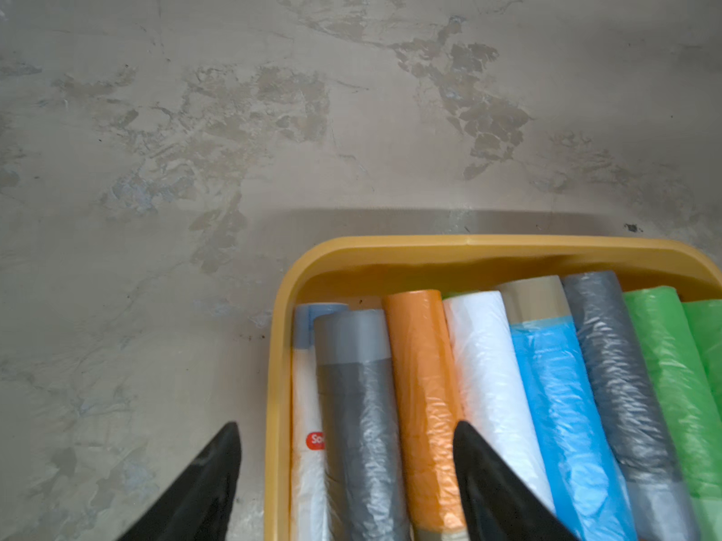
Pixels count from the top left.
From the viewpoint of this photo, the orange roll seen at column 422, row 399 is 18.3 cm away.
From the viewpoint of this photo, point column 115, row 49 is 28.0 cm away.
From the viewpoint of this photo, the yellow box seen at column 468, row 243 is 21.5 cm away.
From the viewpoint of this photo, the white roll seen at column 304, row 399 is 20.4 cm away.
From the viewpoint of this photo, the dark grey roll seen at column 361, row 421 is 17.4 cm away.
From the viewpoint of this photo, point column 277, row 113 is 29.5 cm away.
